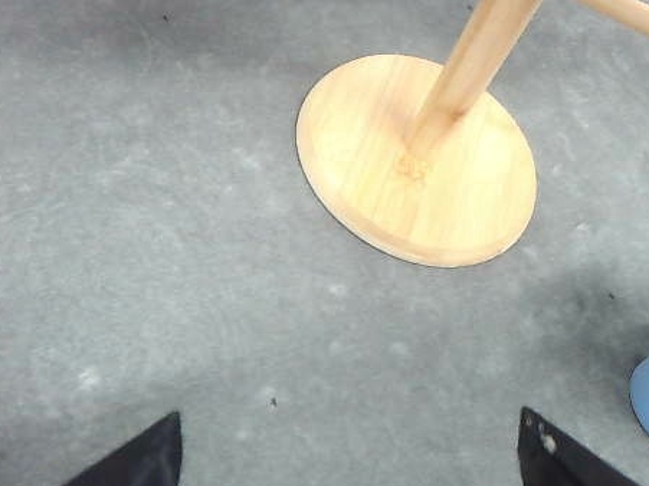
the surface at x=2, y=181 range from camera (cm) = 32.3
depth reading for the surface at x=584, y=232 (cm) = 41.1
the surface at x=346, y=181 depth from viewpoint (cm) = 36.6
farther item, the surface at x=543, y=65 vs the surface at x=357, y=140 = surface at x=543, y=65
depth at the surface at x=536, y=439 (cm) = 11.2
camera range to the surface at x=481, y=341 (cm) = 34.7
true distance the surface at x=2, y=181 to the surface at x=346, y=181 (cm) = 17.1
